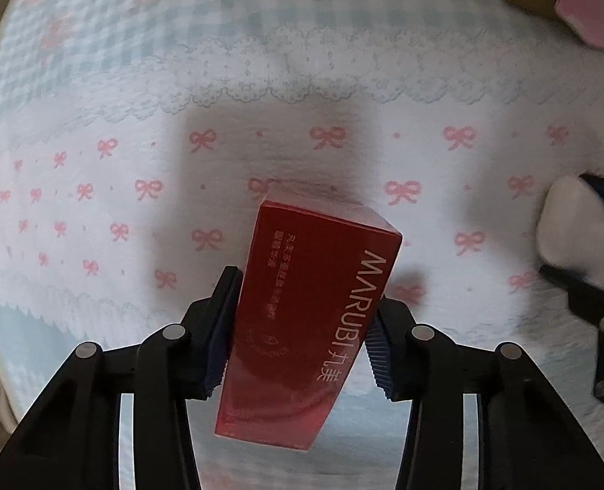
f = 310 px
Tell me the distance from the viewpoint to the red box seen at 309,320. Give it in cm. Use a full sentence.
The estimated depth of the red box seen at 309,320 from the camera is 8.5 centimeters.
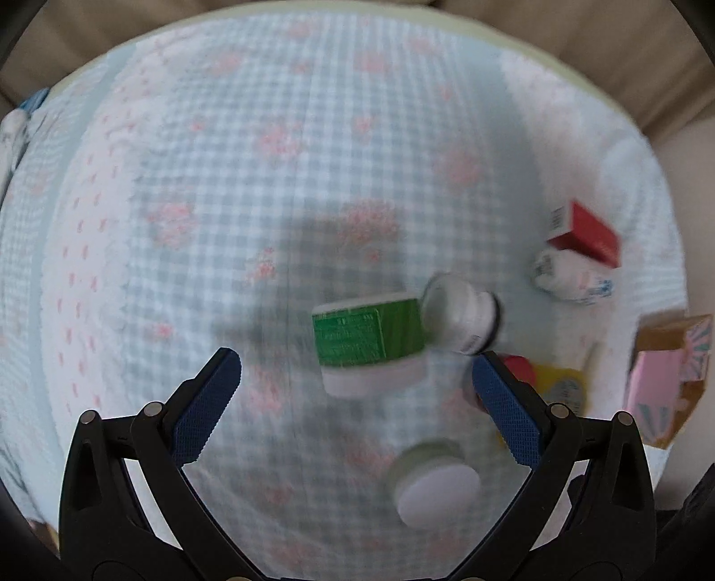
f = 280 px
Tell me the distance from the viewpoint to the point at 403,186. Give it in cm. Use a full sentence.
The estimated depth of the point at 403,186 from the camera is 18.7 centimeters.
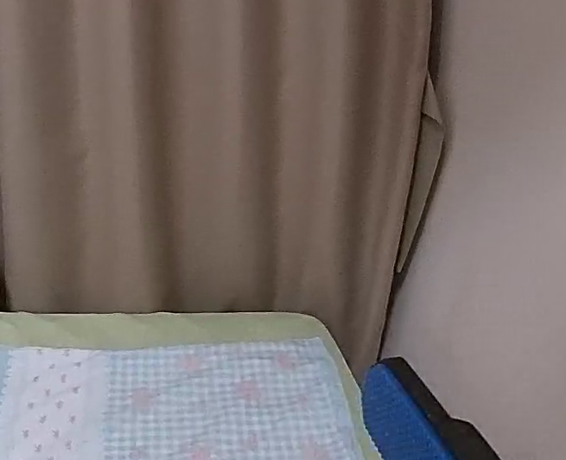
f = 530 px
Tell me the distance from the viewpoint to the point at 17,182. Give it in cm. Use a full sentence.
The estimated depth of the point at 17,182 from the camera is 82.7 centimeters.
